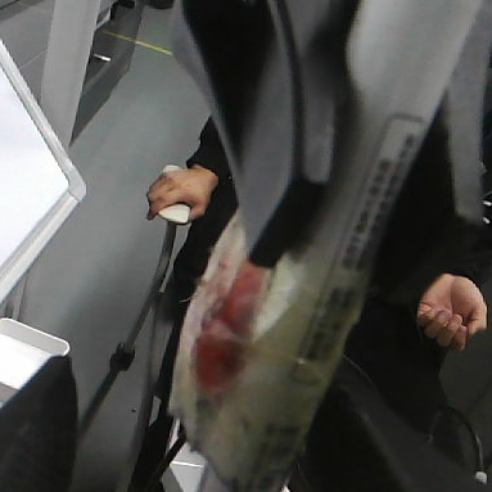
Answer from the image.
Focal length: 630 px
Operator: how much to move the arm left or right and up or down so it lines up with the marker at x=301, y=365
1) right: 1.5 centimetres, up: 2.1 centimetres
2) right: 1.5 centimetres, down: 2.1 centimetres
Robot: 1
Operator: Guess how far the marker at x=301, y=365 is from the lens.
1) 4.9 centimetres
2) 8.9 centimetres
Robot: 2
